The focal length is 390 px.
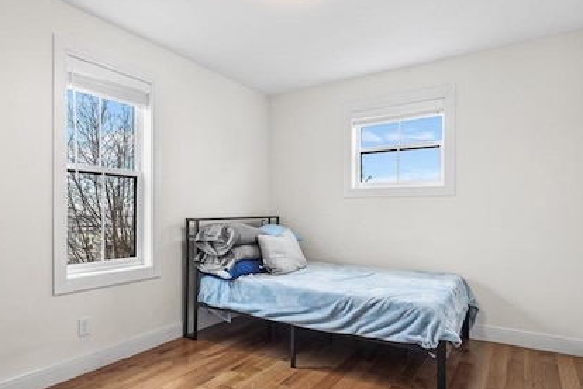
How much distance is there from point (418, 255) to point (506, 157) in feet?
3.68

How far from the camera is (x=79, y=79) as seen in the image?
8.67ft

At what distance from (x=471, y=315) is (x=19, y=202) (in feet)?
11.6

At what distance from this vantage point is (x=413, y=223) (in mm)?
3844

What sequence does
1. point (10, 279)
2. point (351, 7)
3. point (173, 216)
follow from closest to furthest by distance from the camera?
1. point (10, 279)
2. point (351, 7)
3. point (173, 216)

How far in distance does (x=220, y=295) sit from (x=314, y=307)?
87cm

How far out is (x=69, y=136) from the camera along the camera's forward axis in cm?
265

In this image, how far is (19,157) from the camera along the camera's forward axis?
2.25 m

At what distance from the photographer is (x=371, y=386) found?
8.31ft

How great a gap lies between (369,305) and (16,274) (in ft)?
7.40

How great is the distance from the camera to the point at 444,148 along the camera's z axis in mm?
3742

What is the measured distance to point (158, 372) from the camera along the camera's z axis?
8.47 feet

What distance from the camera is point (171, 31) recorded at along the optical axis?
3.03m

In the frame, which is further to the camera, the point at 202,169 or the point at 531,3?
the point at 202,169

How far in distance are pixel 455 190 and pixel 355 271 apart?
1156 mm

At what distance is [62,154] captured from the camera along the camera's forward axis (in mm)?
2485

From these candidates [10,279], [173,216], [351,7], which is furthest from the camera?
[173,216]

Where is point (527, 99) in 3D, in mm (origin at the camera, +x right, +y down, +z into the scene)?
(1917, -771, 3449)

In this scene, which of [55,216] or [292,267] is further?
[292,267]

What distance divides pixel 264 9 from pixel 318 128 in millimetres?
1801

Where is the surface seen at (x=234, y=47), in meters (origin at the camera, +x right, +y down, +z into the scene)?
(-0.51, -1.26, 3.37)

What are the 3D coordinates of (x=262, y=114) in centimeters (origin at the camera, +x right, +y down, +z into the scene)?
(-37, -94, 465)

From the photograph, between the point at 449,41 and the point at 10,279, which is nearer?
the point at 10,279
